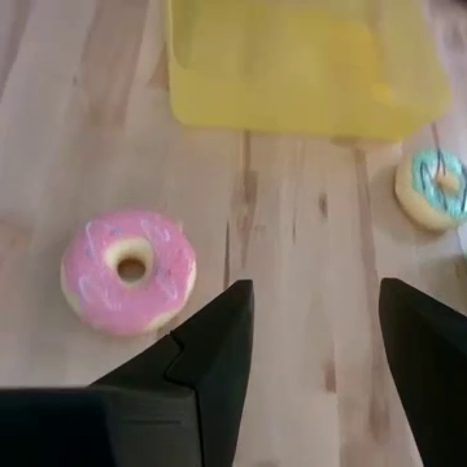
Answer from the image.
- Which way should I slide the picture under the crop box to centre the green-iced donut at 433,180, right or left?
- left
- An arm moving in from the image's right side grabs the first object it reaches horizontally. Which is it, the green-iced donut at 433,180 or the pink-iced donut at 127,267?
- the green-iced donut
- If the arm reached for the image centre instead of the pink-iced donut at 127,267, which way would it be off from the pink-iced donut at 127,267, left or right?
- right
